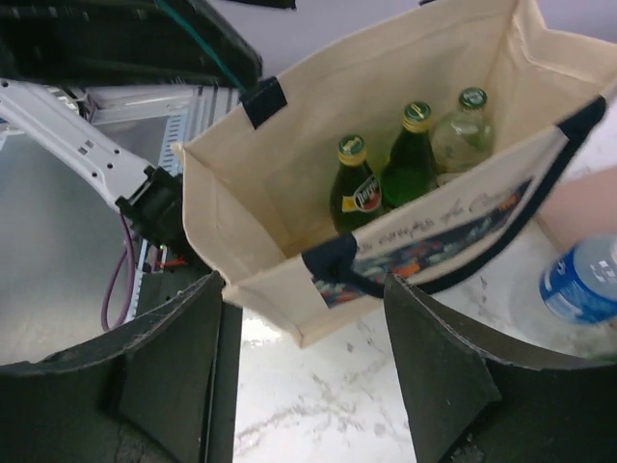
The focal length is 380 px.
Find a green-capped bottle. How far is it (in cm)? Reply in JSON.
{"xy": [357, 192], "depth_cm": 39.8}
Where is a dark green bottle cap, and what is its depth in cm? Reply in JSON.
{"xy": [472, 98], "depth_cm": 37.8}
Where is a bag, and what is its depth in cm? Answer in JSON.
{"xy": [260, 173], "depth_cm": 37.9}
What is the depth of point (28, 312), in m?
0.556
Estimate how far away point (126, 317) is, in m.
0.522
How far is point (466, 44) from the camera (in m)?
0.357
